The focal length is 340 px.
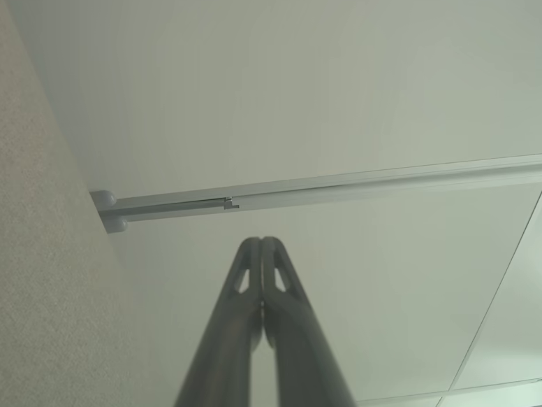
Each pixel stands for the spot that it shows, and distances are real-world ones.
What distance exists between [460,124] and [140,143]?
64.3 centimetres

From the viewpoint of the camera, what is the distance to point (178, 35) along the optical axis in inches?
22.62

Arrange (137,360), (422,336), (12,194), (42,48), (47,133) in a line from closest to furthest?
(12,194) → (47,133) → (137,360) → (42,48) → (422,336)

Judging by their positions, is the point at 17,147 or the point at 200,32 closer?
the point at 17,147

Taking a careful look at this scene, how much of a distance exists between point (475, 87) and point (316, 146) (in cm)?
32.5

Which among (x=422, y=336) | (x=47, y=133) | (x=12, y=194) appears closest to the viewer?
(x=12, y=194)

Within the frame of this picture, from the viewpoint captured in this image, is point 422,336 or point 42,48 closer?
point 42,48

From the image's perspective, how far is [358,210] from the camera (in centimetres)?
80.0

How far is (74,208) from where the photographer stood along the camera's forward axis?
29.1cm

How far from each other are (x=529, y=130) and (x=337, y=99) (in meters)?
0.430

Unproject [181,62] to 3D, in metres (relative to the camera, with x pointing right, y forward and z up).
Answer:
(-0.156, 0.598, 0.243)

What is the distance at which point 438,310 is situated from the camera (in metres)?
1.002

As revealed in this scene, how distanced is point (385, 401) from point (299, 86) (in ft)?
3.891

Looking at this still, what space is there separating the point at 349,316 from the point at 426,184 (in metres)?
0.441

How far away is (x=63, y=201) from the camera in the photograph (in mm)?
276

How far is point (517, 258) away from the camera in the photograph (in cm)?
92.5

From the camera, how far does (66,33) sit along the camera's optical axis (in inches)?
21.88

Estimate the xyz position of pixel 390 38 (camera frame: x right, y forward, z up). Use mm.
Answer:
(208, 612, 290)

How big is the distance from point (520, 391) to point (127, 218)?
159.4cm

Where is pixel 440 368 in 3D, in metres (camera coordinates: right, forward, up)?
(0.595, 1.165, -0.582)

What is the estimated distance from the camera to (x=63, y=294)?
9.89 inches

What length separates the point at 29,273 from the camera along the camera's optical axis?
215 mm

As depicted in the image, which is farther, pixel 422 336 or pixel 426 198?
pixel 422 336
